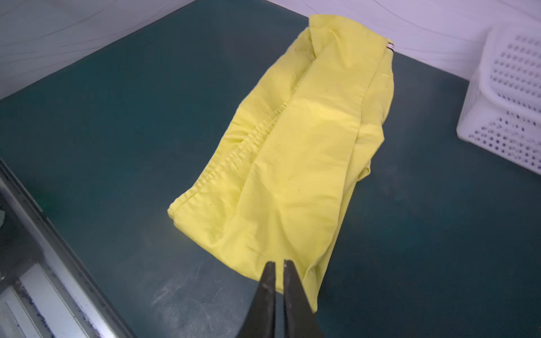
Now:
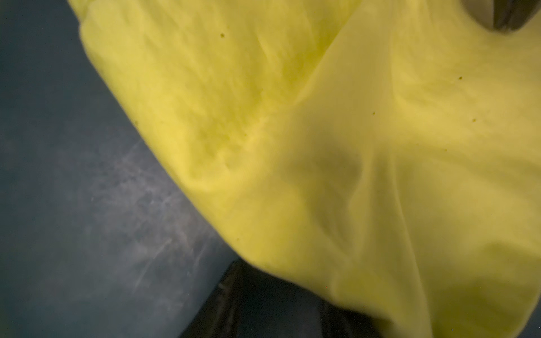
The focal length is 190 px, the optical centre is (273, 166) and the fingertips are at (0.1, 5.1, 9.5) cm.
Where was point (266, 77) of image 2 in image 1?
[226, 208]
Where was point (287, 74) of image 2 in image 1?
[232, 204]
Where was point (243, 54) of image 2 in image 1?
[217, 206]
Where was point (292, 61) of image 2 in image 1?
[232, 200]
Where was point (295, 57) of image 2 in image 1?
[233, 198]
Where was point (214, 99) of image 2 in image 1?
[212, 222]
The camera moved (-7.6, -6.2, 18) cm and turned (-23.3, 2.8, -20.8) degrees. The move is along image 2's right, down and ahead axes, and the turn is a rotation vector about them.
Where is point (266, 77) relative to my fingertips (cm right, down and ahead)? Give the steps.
Same point in image 1: (226, 208)
Lens distortion: small
Without the rotation = (226, 208) rotated by (23.3, -2.8, 20.8) degrees = (217, 109)
Parallax in x = 217 - 266 = -49 px
Pixels from centre = 217 - 273 = -56 px
Depth = (focal length × move right - pixels from centre × move ahead) / parallax = (190 × (-7.6) - (-56) × 18) / (-49) = (-1444 - (-1008)) / (-49) = -436 / (-49) = 8.9 cm
Right of the camera ≈ -0.3 cm
Down from the camera ≈ -4.0 cm
Offset = (right, down, depth) - fingertips = (-0.3, -4.0, 8.9) - (0.1, 5.1, 9.5) = (-0.4, -9.1, -0.6) cm
Would closing now pinch that exact spot? no
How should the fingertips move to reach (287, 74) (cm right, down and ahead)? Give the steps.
Same point in image 1: (232, 204)
Lens distortion: small
Without the rotation = (232, 204) rotated by (23.3, -2.8, 20.8) degrees = (225, 108)
Parallax in x = 225 - 287 = -62 px
Pixels from centre = 225 - 273 = -48 px
Depth = (focal length × move right - pixels from centre × move ahead) / parallax = (190 × (-7.6) - (-48) × 18) / (-62) = (-1444 - (-864)) / (-62) = -580 / (-62) = 9.4 cm
Right of the camera ≈ 0.7 cm
Down from the camera ≈ -4.2 cm
Offset = (right, down, depth) - fingertips = (0.7, -4.2, 9.4) - (0.1, 5.1, 9.5) = (0.6, -9.3, -0.1) cm
Would closing now pinch that exact spot? no
